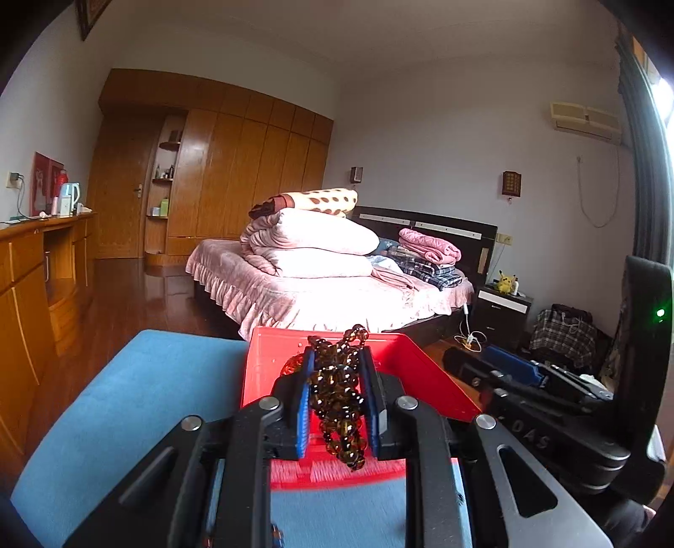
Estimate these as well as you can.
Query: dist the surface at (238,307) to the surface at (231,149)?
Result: about 2.70m
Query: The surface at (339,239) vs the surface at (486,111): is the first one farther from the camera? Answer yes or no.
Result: no
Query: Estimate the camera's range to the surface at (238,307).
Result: about 1.21m
